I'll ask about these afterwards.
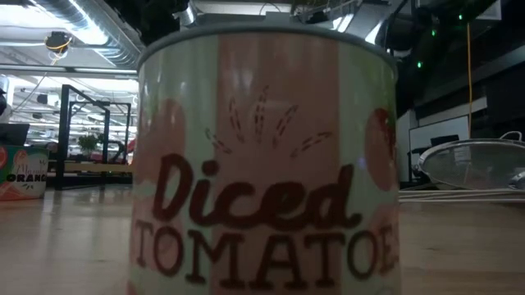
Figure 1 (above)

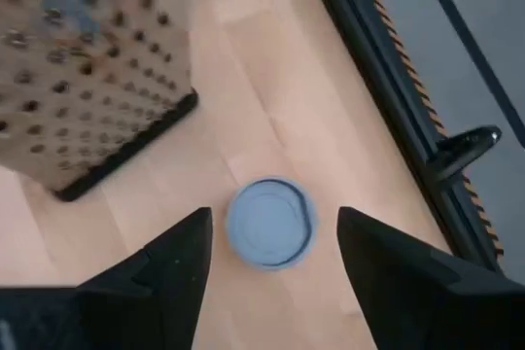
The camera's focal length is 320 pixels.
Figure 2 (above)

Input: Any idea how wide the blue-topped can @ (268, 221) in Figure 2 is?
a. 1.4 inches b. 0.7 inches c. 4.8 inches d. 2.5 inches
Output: d
